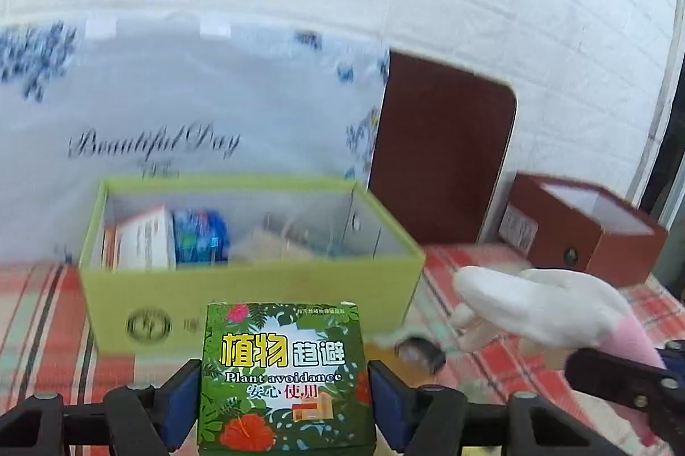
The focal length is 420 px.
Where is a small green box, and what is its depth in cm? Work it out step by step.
Pixel: (286, 387)
Opposite edges: (201, 385), (368, 385)
Span in the image = 368 - 201 = 167 px
Actual span ~ 5.5 cm
Depth = focal length * actual span / span in the image = 420 * 5.5 / 167 = 13.8 cm
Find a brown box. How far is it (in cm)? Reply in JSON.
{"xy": [561, 223], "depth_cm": 48.4}
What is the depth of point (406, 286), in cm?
36.1
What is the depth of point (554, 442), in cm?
7.5
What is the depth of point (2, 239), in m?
0.395
